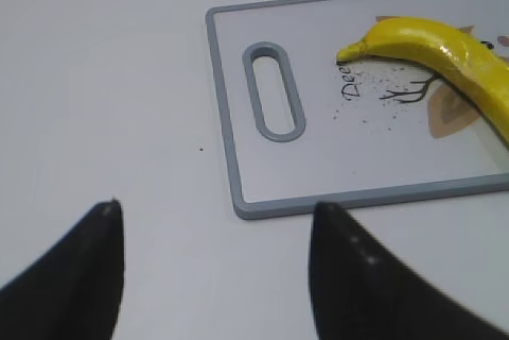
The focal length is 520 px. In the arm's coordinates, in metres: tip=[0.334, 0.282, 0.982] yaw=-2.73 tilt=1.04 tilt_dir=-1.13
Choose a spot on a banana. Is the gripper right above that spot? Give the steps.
Banana: at (441, 48)
Spot straight below the gripper: below the picture
Gap right in the picture ≈ 0.176 m
Gap up in the picture ≈ 0.249 m
Picture right, in the arm's axes = (cos(yaw), sin(yaw)) = (cos(-2.73), sin(-2.73)) = (-0.916, -0.400)
Picture up, in the arm's axes = (-sin(yaw), cos(yaw)) = (0.400, -0.916)
Move = gap right * picture right + gap up * picture up = 0.176 * (-0.916, -0.400) + 0.249 * (0.400, -0.916) = (-0.062, -0.298) m
Target = tip + move = (0.334, 0.282) + (-0.062, -0.298) = (0.272, -0.016) m
Distance to move = sqrt((-0.062)^2 + (-0.298)^2) = 0.304 m
Lined up (within 0.02 m)? 0.304 >= 0.02, so no
